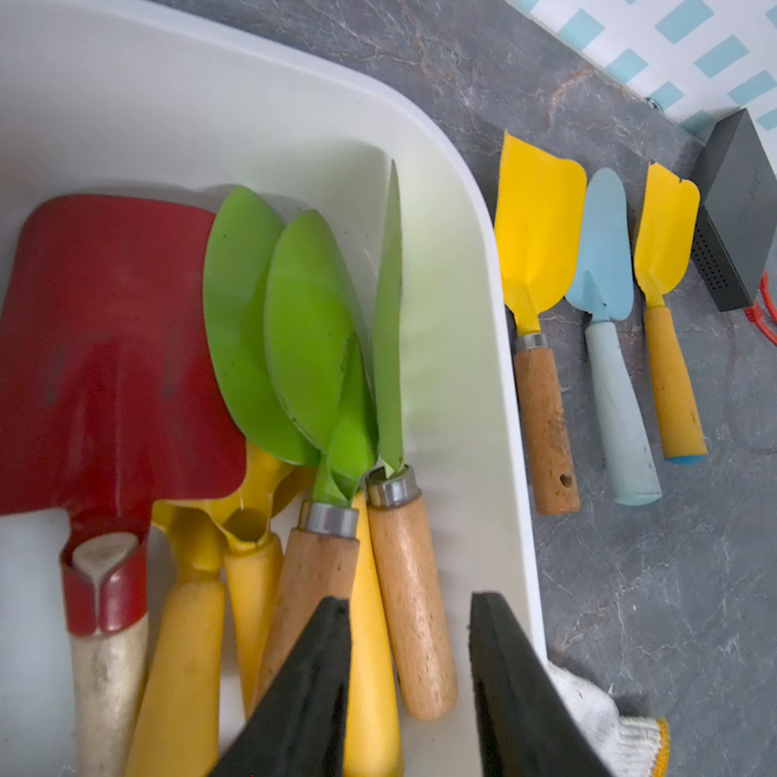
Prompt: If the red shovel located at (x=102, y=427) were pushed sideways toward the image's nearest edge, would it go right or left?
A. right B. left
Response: B

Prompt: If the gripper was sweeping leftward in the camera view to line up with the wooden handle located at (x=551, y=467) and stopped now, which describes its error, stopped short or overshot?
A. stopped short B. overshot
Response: B

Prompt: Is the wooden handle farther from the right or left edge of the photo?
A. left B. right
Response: A

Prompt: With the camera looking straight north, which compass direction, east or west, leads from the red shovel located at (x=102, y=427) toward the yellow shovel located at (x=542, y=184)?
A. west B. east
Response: B

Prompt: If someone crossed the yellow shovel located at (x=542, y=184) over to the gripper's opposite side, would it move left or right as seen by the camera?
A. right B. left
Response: B

